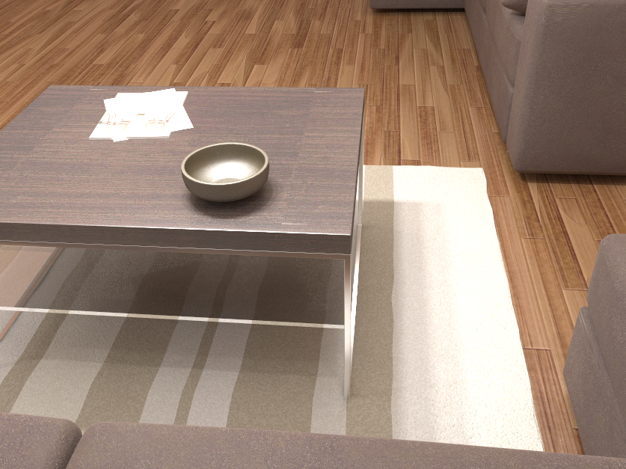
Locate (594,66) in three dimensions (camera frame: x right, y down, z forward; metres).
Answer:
(1.02, -0.61, 2.42)

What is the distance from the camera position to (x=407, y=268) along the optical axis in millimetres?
2306

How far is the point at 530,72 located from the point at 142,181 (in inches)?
60.1

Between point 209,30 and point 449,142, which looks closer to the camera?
point 449,142

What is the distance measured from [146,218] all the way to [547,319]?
1274 mm

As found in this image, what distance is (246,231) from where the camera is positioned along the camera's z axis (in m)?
1.54

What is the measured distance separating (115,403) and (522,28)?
2097 mm

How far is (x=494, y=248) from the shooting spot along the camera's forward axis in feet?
7.82

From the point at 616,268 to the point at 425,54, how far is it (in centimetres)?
280

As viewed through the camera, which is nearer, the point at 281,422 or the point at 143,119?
the point at 281,422

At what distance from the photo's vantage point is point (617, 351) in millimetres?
1380

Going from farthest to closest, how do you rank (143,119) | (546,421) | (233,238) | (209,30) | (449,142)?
(209,30) → (449,142) → (143,119) → (546,421) → (233,238)

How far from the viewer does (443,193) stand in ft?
8.84

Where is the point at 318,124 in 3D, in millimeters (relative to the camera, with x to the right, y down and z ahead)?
(15, -331, 1993)

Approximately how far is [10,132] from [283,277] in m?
0.97

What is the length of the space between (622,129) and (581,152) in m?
0.17

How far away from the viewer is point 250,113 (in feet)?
6.80

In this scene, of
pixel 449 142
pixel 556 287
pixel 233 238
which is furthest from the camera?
pixel 449 142

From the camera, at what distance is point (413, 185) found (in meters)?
2.75

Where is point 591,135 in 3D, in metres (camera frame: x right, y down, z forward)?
(1.07, -0.38, 2.58)

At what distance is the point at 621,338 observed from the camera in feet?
4.49

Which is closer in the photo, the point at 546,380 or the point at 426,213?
the point at 546,380

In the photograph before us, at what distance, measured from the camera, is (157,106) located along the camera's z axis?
6.95ft
